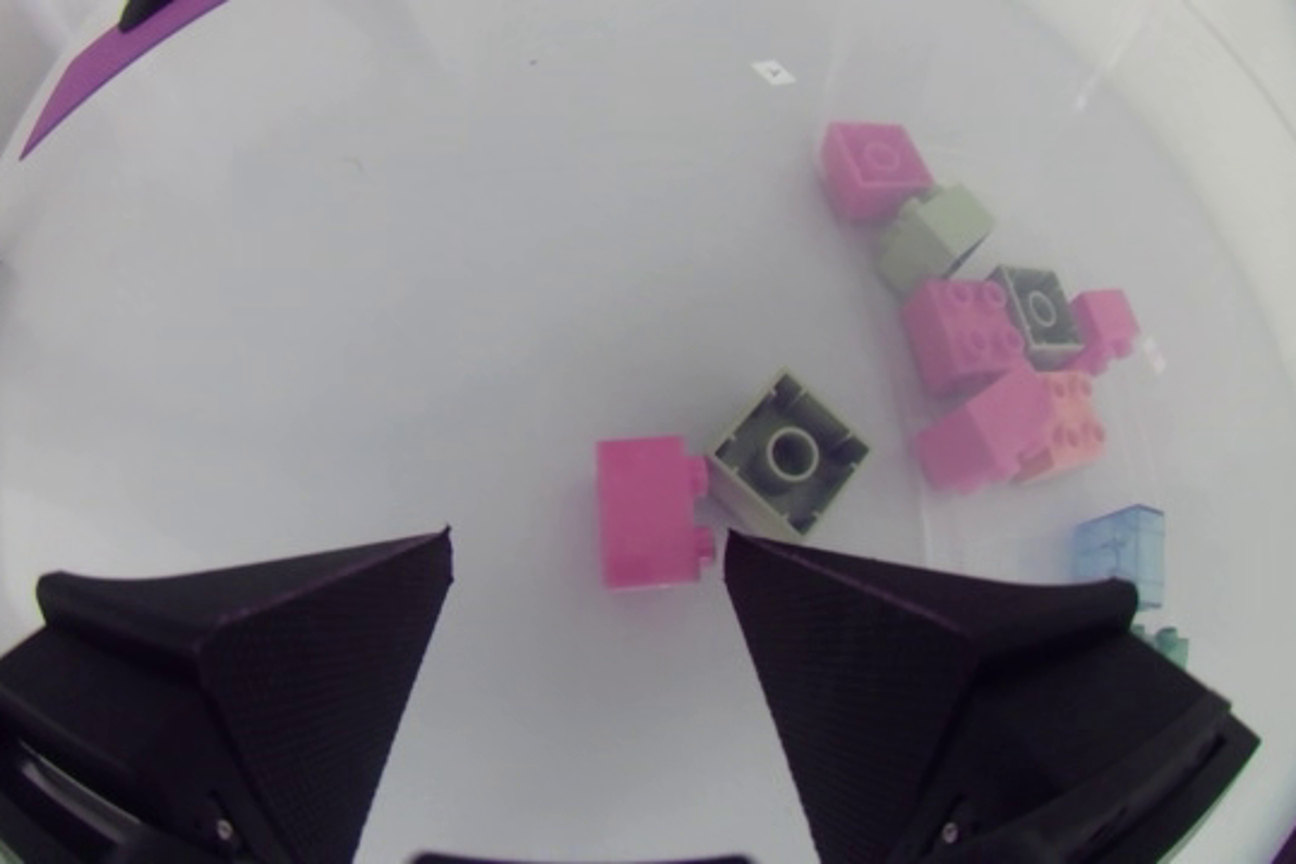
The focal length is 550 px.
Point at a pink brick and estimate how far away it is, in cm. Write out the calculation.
Position in the image: (651, 478)
Opposite edges: (651, 440), (659, 584)
Span in the image = sqrt((659 - 651)**2 + (584 - 440)**2) = 144 px
Actual span ~ 3.0 cm
Depth = focal length * actual span / span in the image = 550 * 3.0 / 144 = 11.5 cm
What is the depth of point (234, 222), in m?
0.183
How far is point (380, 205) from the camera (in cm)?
18.0
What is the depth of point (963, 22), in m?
0.249
